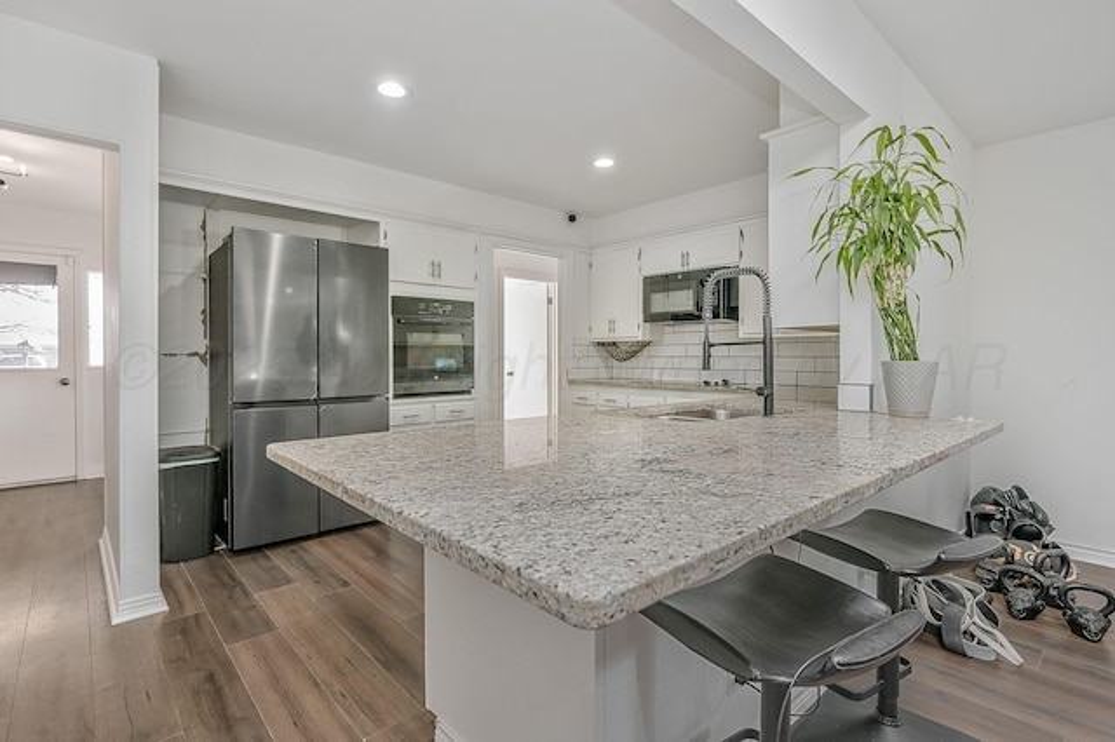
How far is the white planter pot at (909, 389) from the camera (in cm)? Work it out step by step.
Edge pixels: (912, 360), (912, 418)
Actual size ≈ 21.6 cm
Size in the image = 418 − 360 = 58 px
Focal length ≈ 550 px
Depth = focal length × actual size / size in the image = 550 × 21.6 / 58 = 204.8 cm
